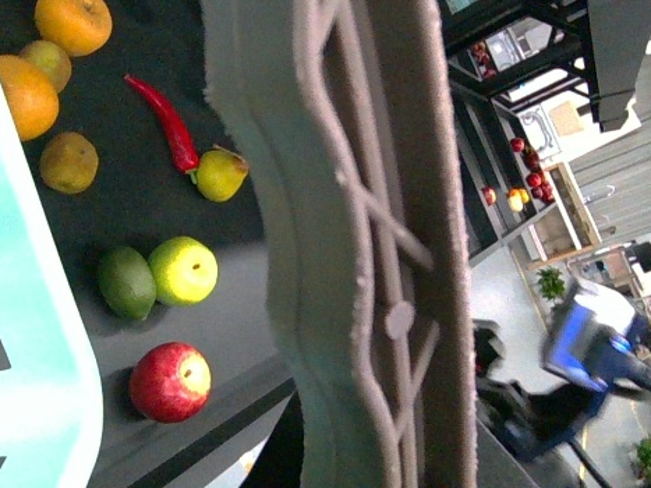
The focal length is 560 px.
### Depth reading at the spot at pixel <145, 360>? No need to be exact.
548 mm

### I want to know how far the spot at pixel <455, 326> is from the camera. No need to be exact.
67 mm

### If I'm looking through this camera, how far away is the spot at pixel <57, 24>? No need to be exact.
594 mm

### Estimate depth: the spot at pixel <162, 471>. No need to be exact.
544 mm

### Verify: the spot at pixel <88, 7> has smaller depth from the camera than the spot at pixel <167, 169>.
Yes

### How far does the camera sit from the spot at pixel <176, 329>? No need to be exact.
642 mm

